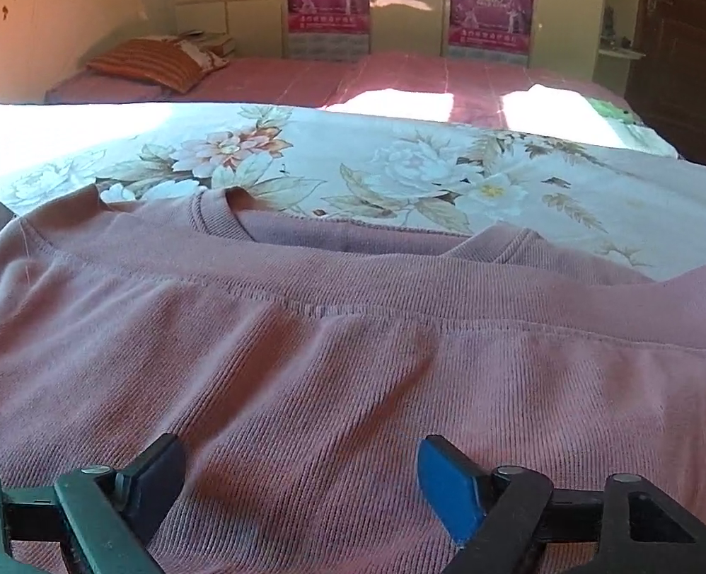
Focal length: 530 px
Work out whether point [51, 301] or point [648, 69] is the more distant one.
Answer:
point [648, 69]
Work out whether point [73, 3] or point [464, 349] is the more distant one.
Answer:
point [73, 3]
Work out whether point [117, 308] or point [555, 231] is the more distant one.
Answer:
point [555, 231]
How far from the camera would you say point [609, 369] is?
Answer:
~204 mm
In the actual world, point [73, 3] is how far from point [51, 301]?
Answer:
~1834 mm
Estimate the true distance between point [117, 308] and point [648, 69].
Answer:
~3202 mm
